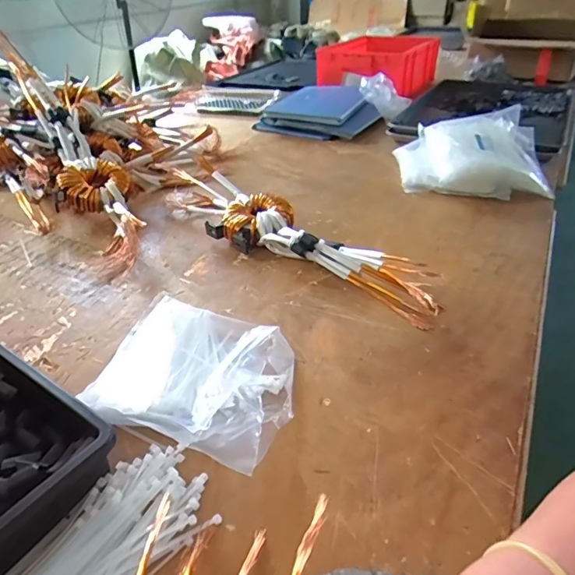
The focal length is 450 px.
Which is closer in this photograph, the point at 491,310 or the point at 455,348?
the point at 455,348

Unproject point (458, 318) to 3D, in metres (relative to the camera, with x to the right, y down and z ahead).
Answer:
(0.221, 0.040, 0.586)

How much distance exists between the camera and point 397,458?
42.6 cm

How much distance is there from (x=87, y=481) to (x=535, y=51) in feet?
6.596

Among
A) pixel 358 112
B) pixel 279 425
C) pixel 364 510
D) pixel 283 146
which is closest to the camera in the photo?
pixel 364 510

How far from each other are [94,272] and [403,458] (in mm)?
525

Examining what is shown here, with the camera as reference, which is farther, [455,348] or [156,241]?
[156,241]

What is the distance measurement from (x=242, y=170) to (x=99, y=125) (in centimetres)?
31.3

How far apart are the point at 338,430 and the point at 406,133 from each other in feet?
2.833

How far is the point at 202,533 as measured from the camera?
0.370m

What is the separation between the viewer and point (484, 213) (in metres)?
0.821

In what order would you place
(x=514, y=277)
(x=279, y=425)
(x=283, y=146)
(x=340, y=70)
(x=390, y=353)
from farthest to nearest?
(x=340, y=70) → (x=283, y=146) → (x=514, y=277) → (x=390, y=353) → (x=279, y=425)

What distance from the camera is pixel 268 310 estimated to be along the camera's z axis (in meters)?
0.614

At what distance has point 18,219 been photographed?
84.7cm

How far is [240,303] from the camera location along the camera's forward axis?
2.060ft

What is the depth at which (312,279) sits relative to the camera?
0.667 metres

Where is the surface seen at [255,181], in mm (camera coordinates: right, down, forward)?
(-69, -226, 971)

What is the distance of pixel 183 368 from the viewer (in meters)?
0.504

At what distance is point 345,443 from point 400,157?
72.2 cm

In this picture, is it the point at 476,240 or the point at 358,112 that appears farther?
the point at 358,112

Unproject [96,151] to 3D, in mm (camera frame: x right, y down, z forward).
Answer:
(-389, -277, 921)

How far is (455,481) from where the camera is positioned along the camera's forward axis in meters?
0.407

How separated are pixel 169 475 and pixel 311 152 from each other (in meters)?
0.866
